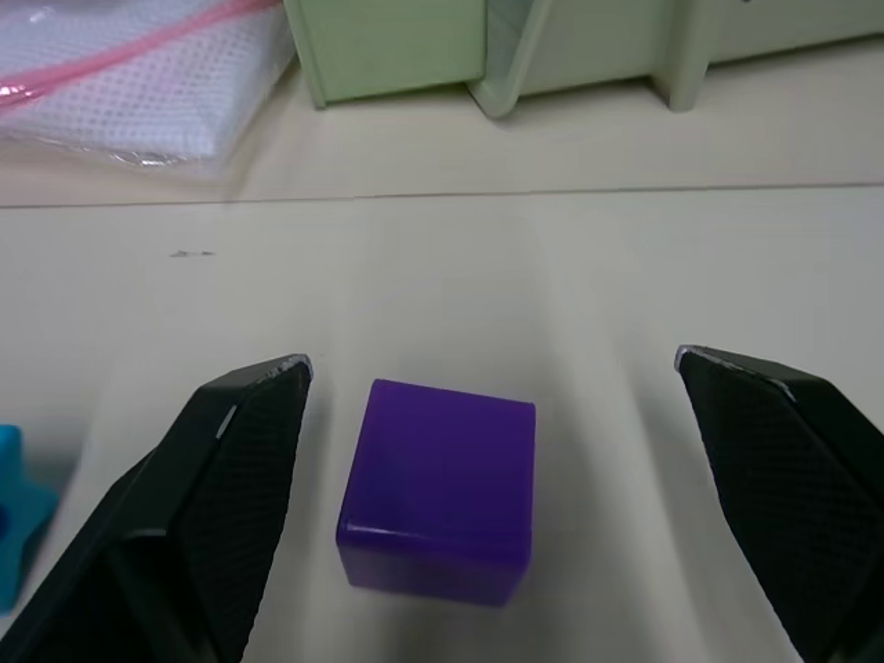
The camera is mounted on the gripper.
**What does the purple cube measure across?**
30 millimeters

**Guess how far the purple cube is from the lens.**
87 millimeters

